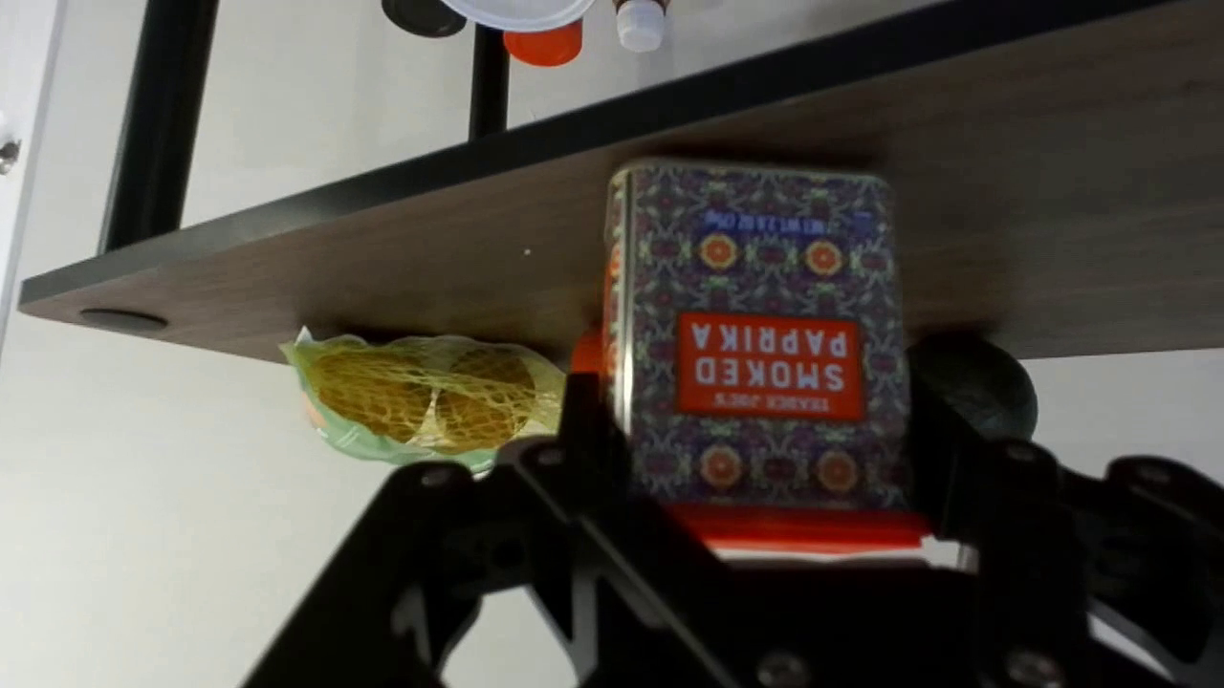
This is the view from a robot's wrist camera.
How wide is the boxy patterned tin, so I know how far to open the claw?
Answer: About 5.9 cm across.
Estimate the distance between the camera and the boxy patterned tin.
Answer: 13.4 cm from the camera.
